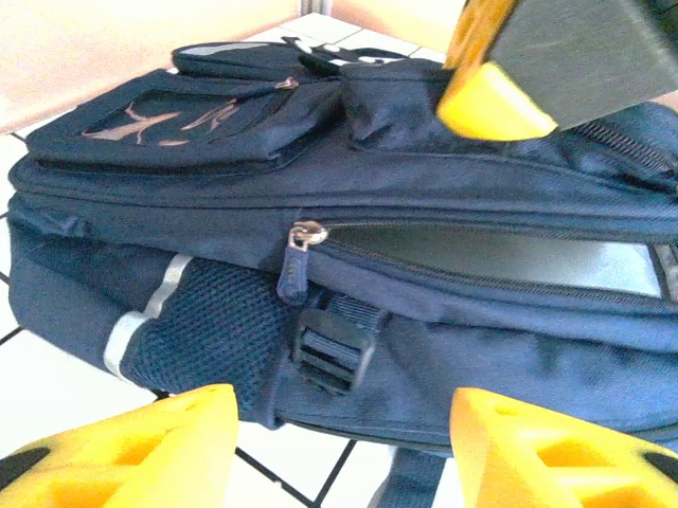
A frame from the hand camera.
What distance separates the spot at pixel (x=106, y=151) from the camera? In cm, please. A rough figure will do. Write numbers in words. Twenty centimetres
From this vantage point, how far off is the spot at pixel (x=592, y=123)? In cm, please. A rough figure will do. Write numbers in words. Fifteen centimetres
5.4 centimetres: is the spot at pixel (x=553, y=124) farther than that from the camera? Yep
Camera-to-spot at pixel (x=304, y=424) range? In cm, please. A rough figure will do. Write numbers in words. Nineteen centimetres
Now determine: the spot at pixel (x=574, y=291) or the spot at pixel (x=255, y=438), which is farther from the camera? The spot at pixel (x=255, y=438)
Is the spot at pixel (x=142, y=380) more than 9 centimetres from where the picture was taken? Yep
